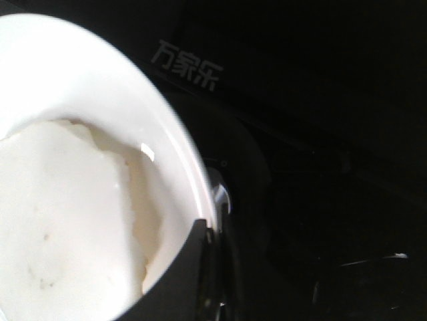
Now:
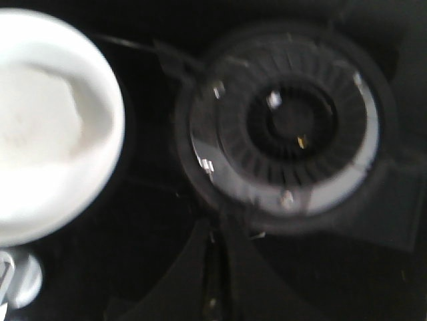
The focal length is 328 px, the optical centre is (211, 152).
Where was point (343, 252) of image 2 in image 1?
out of view
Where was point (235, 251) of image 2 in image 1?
on the gripper
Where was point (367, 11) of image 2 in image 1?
out of view
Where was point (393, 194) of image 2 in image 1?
out of view
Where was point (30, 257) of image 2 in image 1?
[222, 183]
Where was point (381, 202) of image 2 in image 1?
out of view
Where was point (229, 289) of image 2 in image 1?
on the gripper
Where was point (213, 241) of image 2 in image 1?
on the gripper
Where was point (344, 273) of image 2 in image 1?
out of view
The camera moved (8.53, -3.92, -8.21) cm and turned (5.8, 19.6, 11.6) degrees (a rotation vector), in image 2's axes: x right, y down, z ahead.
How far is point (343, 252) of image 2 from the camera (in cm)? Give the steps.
Match in image 1: out of view, so can't triangulate
Depth ≈ 26.6 cm
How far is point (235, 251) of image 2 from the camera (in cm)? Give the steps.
Match in image 1: it moves with the camera, so can't triangulate
Depth ≈ 8.1 cm
